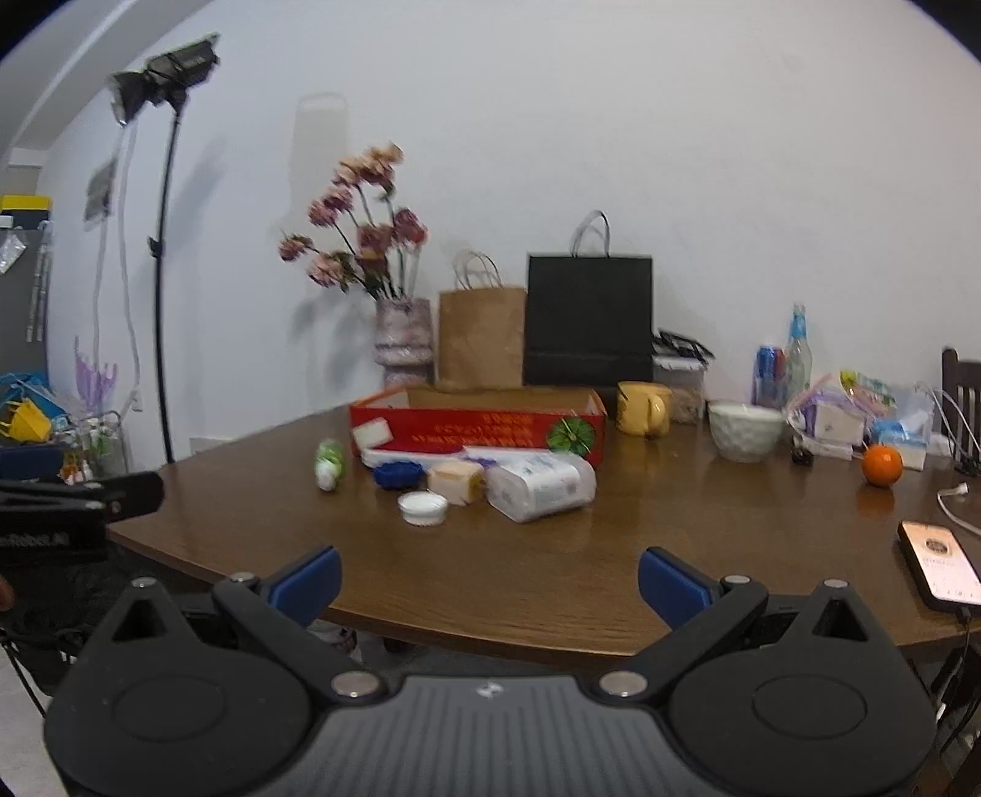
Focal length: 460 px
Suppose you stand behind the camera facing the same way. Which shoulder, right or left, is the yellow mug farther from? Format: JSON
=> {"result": "left"}
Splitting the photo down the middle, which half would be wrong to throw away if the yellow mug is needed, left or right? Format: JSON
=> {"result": "right"}
